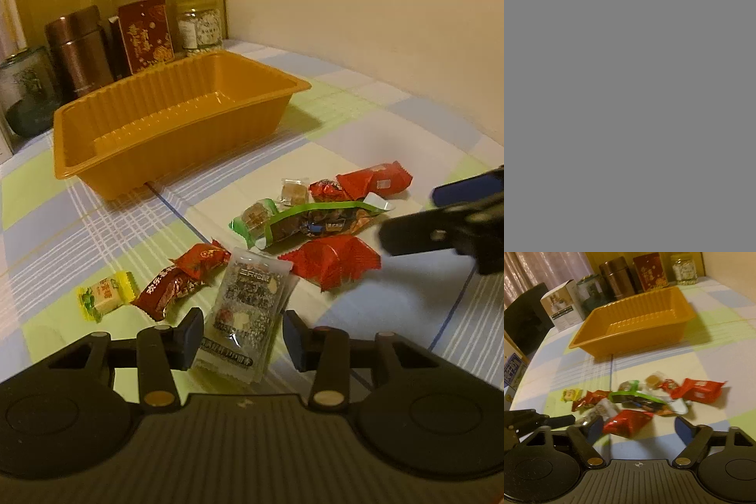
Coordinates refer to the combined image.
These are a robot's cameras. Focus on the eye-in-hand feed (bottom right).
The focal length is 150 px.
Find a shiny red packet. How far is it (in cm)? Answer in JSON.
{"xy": [627, 421], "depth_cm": 16.8}
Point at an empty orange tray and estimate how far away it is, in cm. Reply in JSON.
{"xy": [639, 340], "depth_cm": 29.3}
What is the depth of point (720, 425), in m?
0.166
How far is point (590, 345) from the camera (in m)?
0.298
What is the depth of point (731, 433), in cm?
7.5
